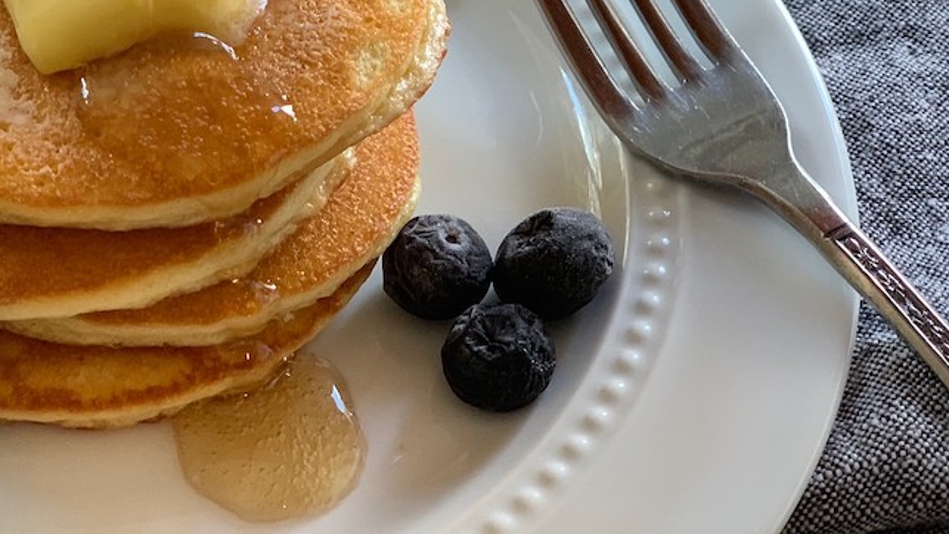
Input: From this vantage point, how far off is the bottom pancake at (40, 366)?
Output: 12.9 inches
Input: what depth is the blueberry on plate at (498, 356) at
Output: 12.8 inches
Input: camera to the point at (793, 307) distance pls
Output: 13.0 inches
